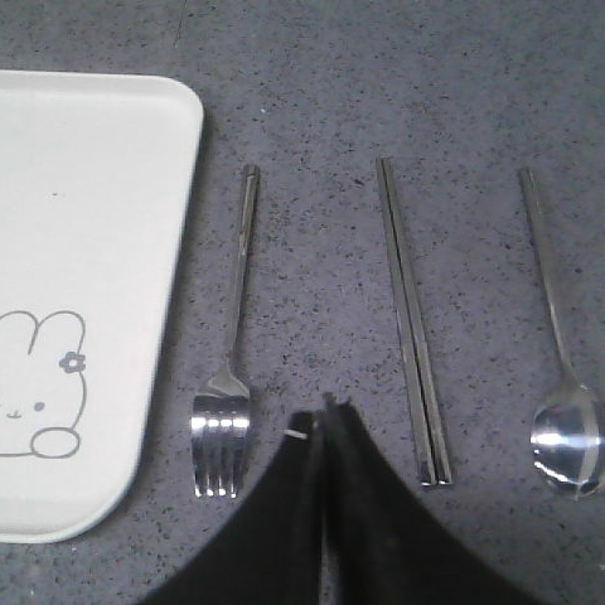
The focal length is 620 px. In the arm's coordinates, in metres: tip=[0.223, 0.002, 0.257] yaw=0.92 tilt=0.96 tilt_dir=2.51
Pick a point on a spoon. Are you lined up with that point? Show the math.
Spoon: at (572, 427)
Spot straight below the gripper: (342, 589)
Error right in the image ~ 0.103 m
Error up in the image ~ 0.065 m
Image right, in the arm's axes = (cos(yaw), sin(yaw)) = (cos(0.92), sin(0.92)) = (0.606, 0.796)
Image up, in the arm's axes = (-sin(yaw), cos(yaw)) = (-0.796, 0.606)
Move = error right * image right + error up * image up = 0.103 * (0.606, 0.796) + 0.065 * (-0.796, 0.606) = (0.011, 0.121) m
New position = tip + move = (0.223, 0.002) + (0.011, 0.121) = (0.234, 0.123) m
Distance to move = sqrt(0.011**2 + 0.121**2) = 0.121 m
Lined up (within 0.02 m)? 0.121 >= 0.02, so no
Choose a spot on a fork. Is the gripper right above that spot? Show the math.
Fork: at (219, 421)
Spot straight below the gripper: (342, 589)
Error right in the image ~ -0.051 m
Error up in the image ~ 0.065 m
Image right, in the arm's axes = (cos(yaw), sin(yaw)) = (cos(0.92), sin(0.92)) = (0.606, 0.796)
Image up, in the arm's axes = (-sin(yaw), cos(yaw)) = (-0.796, 0.606)
Move = error right * image right + error up * image up = -0.051 * (0.606, 0.796) + 0.065 * (-0.796, 0.606) = (-0.083, -0.001) m
New position = tip + move = (0.223, 0.002) + (-0.083, -0.001) = (0.140, 0.001) m
Distance to move = sqrt((-0.083)**2 + (-0.001)**2) = 0.083 m
Lined up (within 0.02 m)? 0.083 >= 0.02, so no
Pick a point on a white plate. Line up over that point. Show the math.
White plate: at (54, 177)
Spot straight below the gripper: (342, 589)
Error right in the image ~ -0.154 m
Error up in the image ~ 0.211 m
Image right, in the arm's axes = (cos(yaw), sin(yaw)) = (cos(0.92), sin(0.92)) = (0.606, 0.796)
Image up, in the arm's axes = (-sin(yaw), cos(yaw)) = (-0.796, 0.606)
Move = error right * image right + error up * image up = -0.154 * (0.606, 0.796) + 0.211 * (-0.796, 0.606) = (-0.261, 0.005) m
New position = tip + move = (0.223, 0.002) + (-0.261, 0.005) = (-0.038, 0.007) m
Distance to move = sqrt((-0.261)**2 + 0.005**2) = 0.261 m
Already lined up (within 0.02 m)? 0.261 >= 0.02, so no
